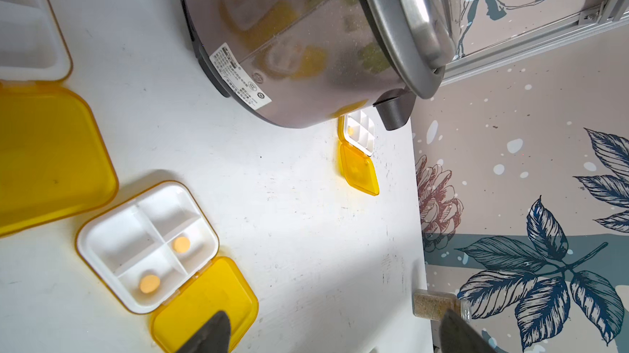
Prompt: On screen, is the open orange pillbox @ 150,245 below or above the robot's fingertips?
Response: Above

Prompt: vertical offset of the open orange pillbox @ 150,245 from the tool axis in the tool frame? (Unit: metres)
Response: 0.028 metres down

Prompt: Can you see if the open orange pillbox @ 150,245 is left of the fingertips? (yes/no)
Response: Yes

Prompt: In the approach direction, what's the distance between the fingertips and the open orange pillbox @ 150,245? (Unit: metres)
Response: 0.074 metres

